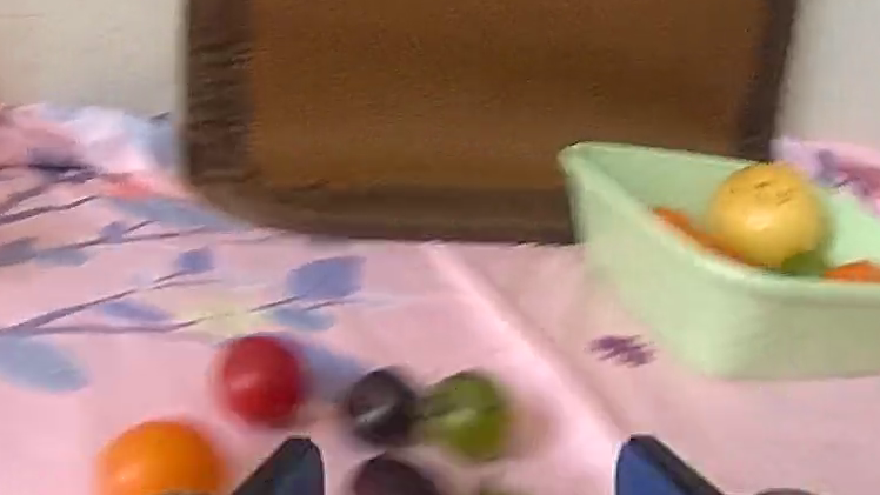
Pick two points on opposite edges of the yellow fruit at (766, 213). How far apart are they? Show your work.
True size ≈ 6.8 cm
Opposite edges: (710, 199), (830, 231)
Apparent size = √((830 - 710)² + (231 - 199)²) = 124 px
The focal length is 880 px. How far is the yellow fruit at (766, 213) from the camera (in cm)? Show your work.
Depth = focal length × true size / apparent size = 880 × 6.8 / 124 = 48.3 cm
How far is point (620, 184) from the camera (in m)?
0.465
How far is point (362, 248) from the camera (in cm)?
40.2
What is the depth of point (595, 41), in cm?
51.1
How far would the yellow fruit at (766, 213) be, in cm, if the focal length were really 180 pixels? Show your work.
Depth = focal length × true size / apparent size = 180 × 6.8 / 124 = 9.9 cm
